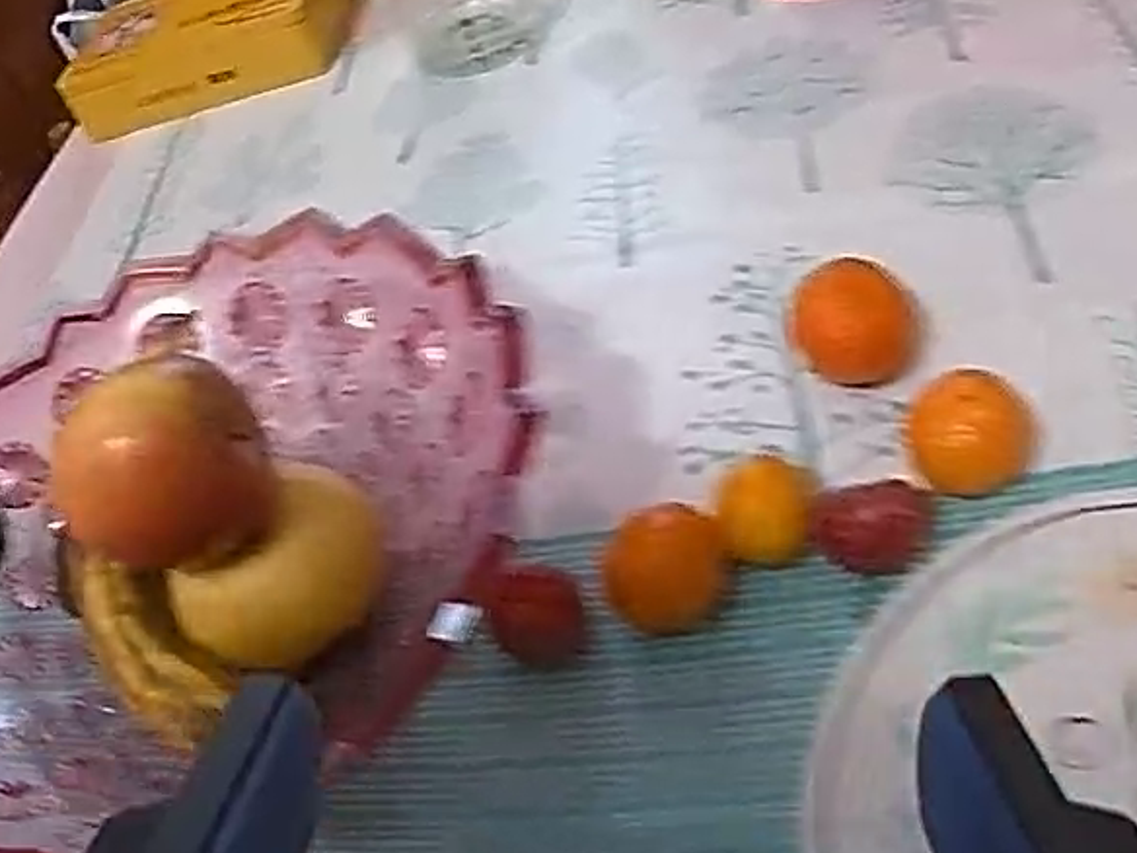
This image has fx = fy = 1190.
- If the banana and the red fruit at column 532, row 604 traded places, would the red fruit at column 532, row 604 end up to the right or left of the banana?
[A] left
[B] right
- [A] left
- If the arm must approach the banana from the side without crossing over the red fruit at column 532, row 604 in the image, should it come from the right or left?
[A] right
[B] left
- [B] left
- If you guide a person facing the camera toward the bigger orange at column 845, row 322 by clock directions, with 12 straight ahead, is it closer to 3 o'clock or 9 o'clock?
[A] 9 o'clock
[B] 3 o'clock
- [A] 9 o'clock
